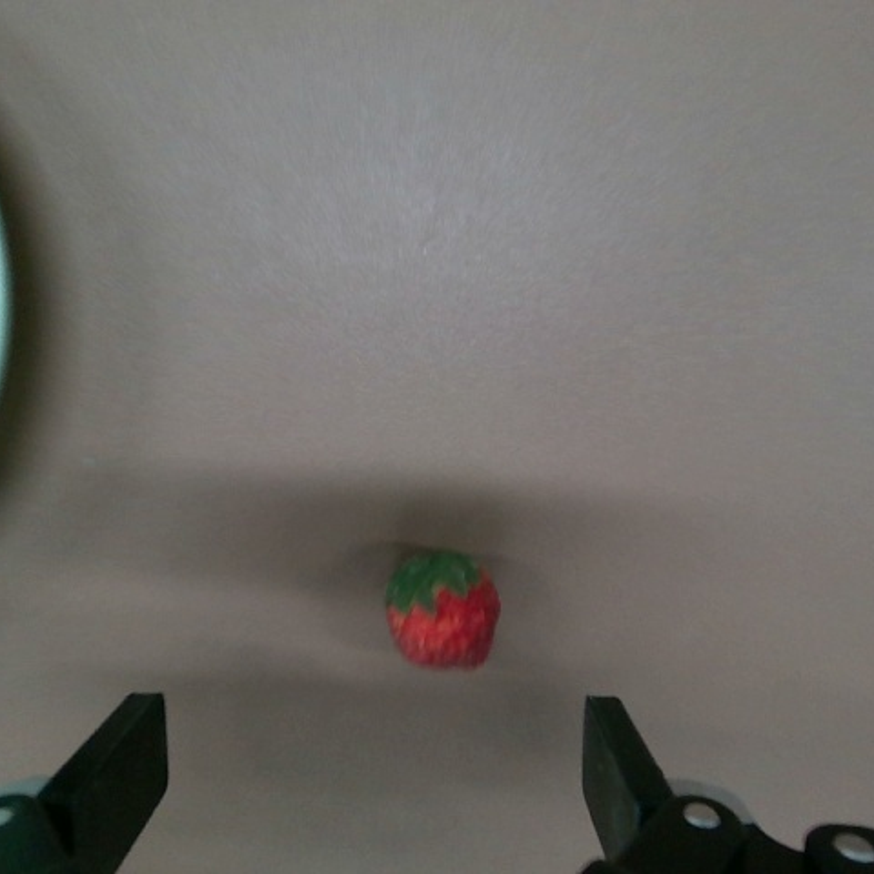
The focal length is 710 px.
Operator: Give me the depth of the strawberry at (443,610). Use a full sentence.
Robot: The scene depth at the strawberry at (443,610) is 18.4 centimetres.
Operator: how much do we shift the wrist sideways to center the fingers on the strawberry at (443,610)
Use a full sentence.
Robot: Measured sideways from the fingers, the position of the strawberry at (443,610) is 1.6 centimetres right.
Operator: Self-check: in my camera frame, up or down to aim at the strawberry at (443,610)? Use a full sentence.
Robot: In the wrist camera image, pointing straight at the strawberry at (443,610) requires the gripper to move up.
